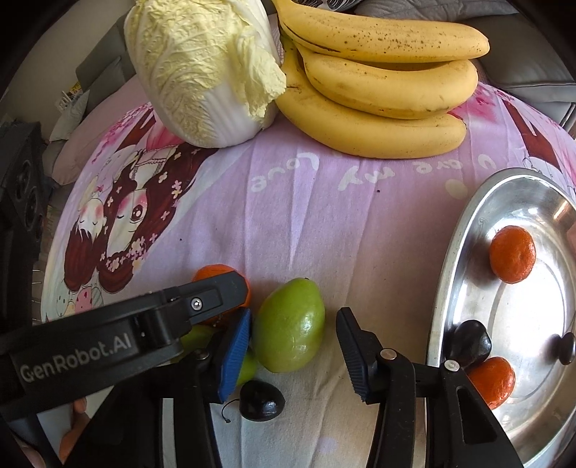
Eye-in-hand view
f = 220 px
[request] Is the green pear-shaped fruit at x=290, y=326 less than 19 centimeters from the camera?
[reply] Yep.
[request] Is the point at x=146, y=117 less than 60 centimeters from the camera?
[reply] Yep.
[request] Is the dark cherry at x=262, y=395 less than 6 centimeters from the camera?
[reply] Nope.
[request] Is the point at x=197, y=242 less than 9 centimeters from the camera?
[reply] Nope.
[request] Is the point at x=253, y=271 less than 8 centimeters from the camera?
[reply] Nope.
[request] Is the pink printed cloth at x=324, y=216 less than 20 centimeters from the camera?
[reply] Yep.
